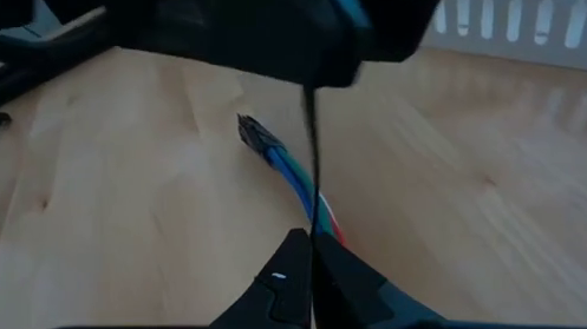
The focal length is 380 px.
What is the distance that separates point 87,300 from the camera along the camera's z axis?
0.21 metres

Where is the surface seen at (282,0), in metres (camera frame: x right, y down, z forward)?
(-0.003, -0.037, 0.090)

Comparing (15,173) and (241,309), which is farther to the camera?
(15,173)

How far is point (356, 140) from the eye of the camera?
0.762 ft

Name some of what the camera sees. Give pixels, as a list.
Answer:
- thin black tie [312,158]

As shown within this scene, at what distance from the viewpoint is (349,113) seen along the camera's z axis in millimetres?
251

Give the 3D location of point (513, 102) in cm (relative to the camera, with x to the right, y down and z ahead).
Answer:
(12.0, -3.4, 21.9)

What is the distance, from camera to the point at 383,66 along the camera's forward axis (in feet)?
0.90

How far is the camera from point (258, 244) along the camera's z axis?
0.659 feet

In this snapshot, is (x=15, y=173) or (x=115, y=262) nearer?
(x=115, y=262)

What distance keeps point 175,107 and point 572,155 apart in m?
0.27

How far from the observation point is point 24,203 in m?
0.29

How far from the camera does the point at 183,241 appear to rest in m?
0.22

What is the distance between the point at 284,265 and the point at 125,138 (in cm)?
27.1

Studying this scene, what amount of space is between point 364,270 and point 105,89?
0.38m

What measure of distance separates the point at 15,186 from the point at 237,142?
209 millimetres

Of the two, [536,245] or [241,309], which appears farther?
[536,245]

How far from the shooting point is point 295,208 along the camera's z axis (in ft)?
0.69
